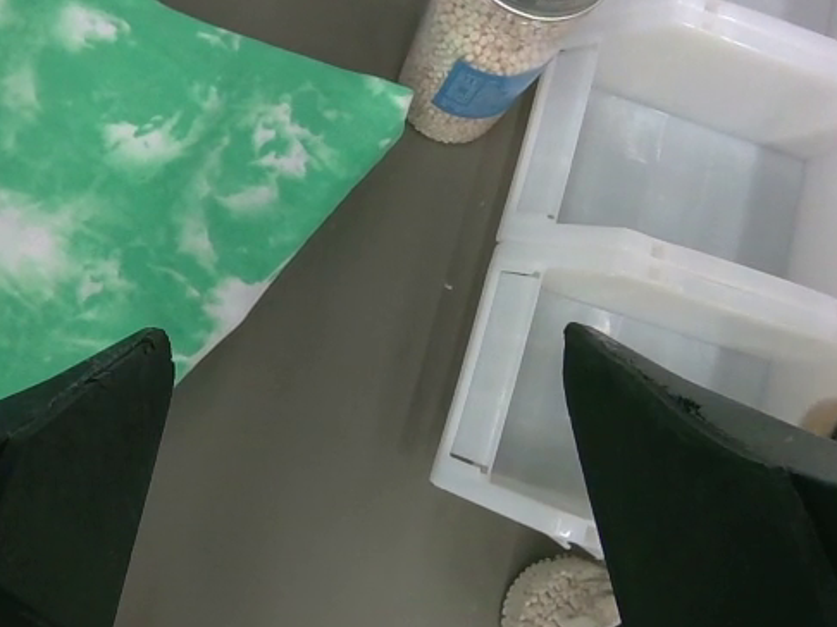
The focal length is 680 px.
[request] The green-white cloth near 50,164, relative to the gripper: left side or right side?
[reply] Left
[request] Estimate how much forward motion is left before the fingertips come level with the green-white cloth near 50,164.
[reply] 15.2 cm
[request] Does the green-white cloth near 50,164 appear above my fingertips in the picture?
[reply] Yes
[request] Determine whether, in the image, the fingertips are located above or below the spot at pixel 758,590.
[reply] Above
